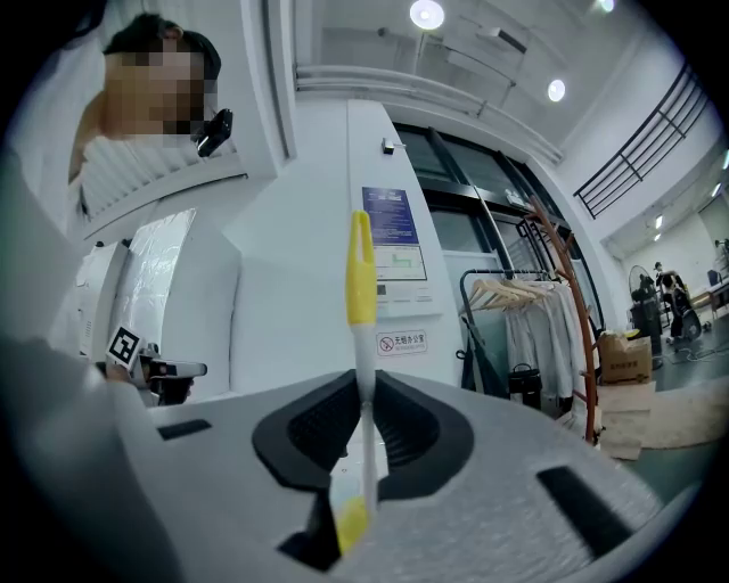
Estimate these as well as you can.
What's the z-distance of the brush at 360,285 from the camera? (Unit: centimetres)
10.2
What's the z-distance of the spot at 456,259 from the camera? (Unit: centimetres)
139.4
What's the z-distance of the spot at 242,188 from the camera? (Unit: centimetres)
100.4
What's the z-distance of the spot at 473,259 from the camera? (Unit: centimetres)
142.1
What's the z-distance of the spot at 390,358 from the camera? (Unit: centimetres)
75.2
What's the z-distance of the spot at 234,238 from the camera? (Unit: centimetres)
85.8
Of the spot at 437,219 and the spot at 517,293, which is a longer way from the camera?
spot at 437,219
